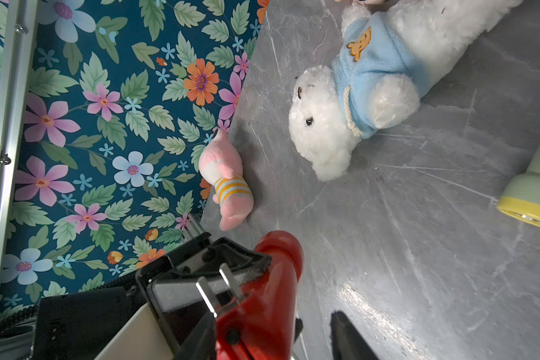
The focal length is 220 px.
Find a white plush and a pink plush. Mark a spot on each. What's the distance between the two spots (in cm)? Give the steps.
White plush: at (438, 27), depth ≈ 19.9 cm
Pink plush: at (219, 163), depth ≈ 45.0 cm
Offset across the image ≈ 26.1 cm
Depth offset = 45.0 - 19.9 = 25.1 cm
Straight-line distance = √(offset across the image² + depth offset²) = √(26.1² + 25.1²) = 36.2 cm
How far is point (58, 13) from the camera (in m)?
0.378
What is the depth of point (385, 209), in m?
0.298
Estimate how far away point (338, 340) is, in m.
0.083
